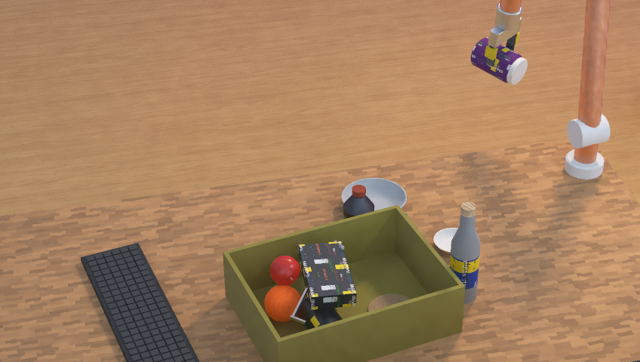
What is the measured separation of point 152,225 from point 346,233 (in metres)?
0.469

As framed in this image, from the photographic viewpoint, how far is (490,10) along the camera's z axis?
5.456m

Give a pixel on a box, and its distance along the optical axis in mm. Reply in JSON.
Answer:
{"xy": [326, 275], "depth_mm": 2668}

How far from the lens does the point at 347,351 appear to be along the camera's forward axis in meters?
2.585

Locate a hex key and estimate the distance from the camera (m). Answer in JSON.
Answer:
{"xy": [298, 307], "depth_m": 2.610}

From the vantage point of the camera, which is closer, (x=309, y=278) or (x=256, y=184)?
(x=309, y=278)

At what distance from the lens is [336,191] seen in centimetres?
309.7

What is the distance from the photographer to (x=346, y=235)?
2.823 m

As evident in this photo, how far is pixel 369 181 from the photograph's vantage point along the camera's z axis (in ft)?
10.103

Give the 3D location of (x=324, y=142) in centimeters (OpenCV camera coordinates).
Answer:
(1.7, -13.4, 465.7)

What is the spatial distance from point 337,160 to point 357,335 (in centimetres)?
203.0

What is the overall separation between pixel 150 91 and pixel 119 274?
220.0cm

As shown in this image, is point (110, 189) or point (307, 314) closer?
point (307, 314)

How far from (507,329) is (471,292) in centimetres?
11.2

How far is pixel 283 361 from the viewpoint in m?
2.528

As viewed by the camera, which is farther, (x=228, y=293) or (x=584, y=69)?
(x=584, y=69)

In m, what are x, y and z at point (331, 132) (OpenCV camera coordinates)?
(0.042, -0.173, 4.712)

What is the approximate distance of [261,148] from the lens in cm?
463.2

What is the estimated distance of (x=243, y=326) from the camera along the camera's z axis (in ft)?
8.884
